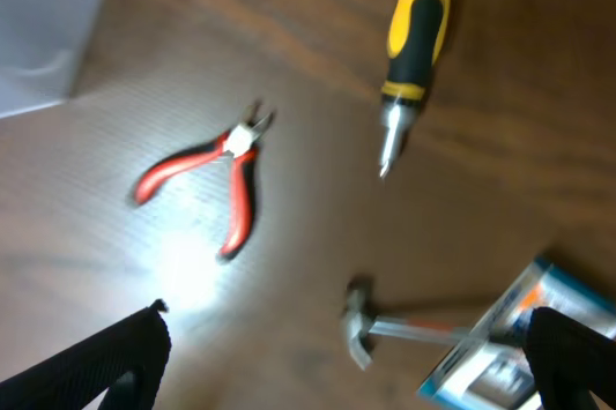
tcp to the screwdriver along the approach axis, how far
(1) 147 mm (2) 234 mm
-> 1
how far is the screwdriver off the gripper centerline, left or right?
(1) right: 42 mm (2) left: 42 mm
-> 1
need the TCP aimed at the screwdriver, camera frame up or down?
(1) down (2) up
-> 2
